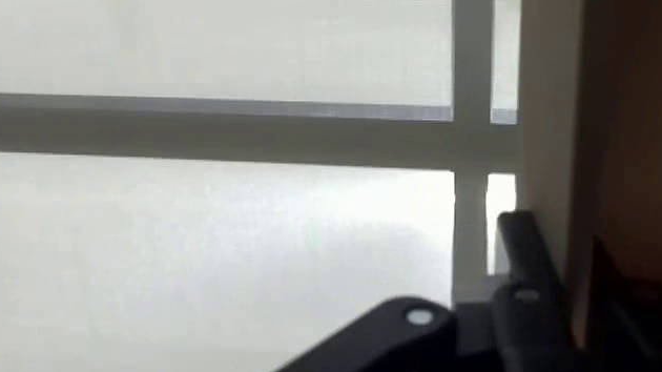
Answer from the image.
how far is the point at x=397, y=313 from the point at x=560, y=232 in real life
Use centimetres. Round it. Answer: Approx. 4cm.
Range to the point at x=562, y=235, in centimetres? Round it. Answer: Approx. 13cm.
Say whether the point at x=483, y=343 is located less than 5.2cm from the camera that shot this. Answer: No.
